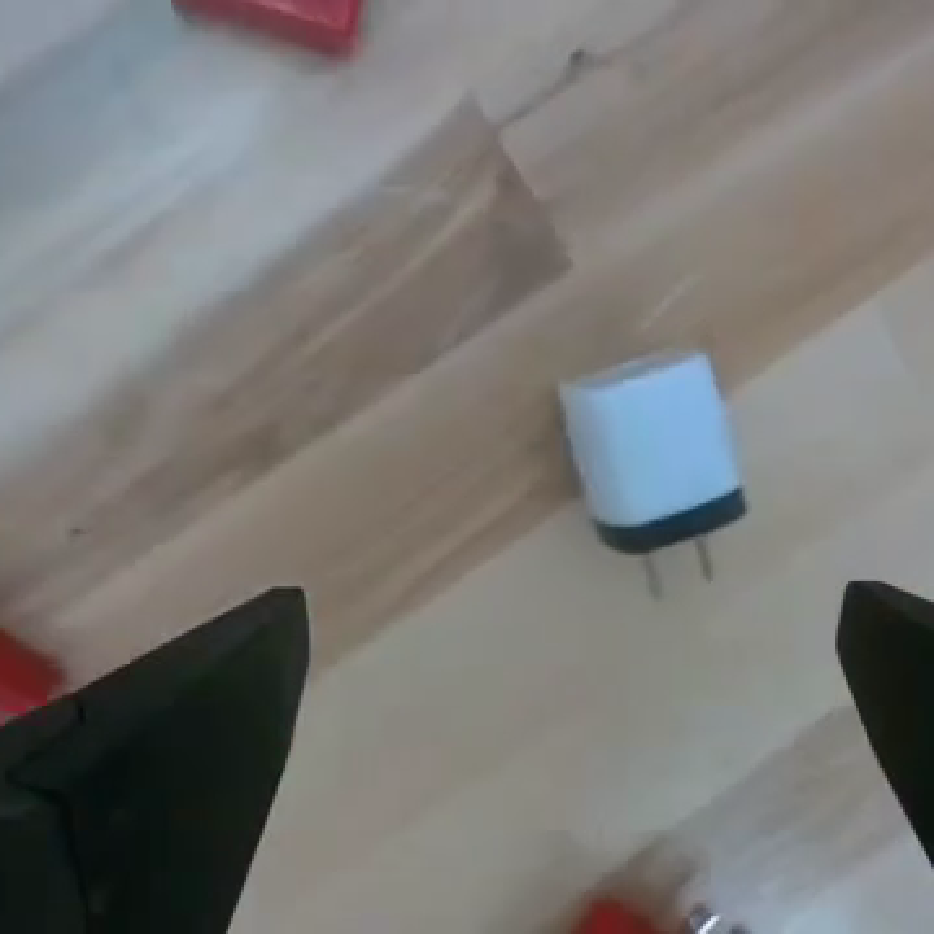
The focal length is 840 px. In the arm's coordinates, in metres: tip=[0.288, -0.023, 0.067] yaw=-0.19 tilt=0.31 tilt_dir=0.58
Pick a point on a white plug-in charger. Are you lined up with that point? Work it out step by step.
White plug-in charger: at (655, 455)
Spot straight below the gripper: (476, 516)
Error right in the picture ~ 0.030 m
Error up in the picture ~ 0.016 m
Picture right, in the arm's axes = (cos(yaw), sin(yaw)) = (cos(-0.19), sin(-0.19)) = (0.982, -0.189)
Picture up, in the arm's axes = (-sin(yaw), cos(yaw)) = (0.189, 0.982)
Move = error right * picture right + error up * picture up = 0.030 * (0.982, -0.189) + 0.016 * (0.189, 0.982) = (0.032, 0.010) m
Goal = tip + move = (0.288, -0.023) + (0.032, 0.010) = (0.320, -0.013) m
Distance to move = sqrt(0.032**2 + 0.010**2) = 0.034 m
Lined up (within 0.02 m)? 0.034 >= 0.02, so no
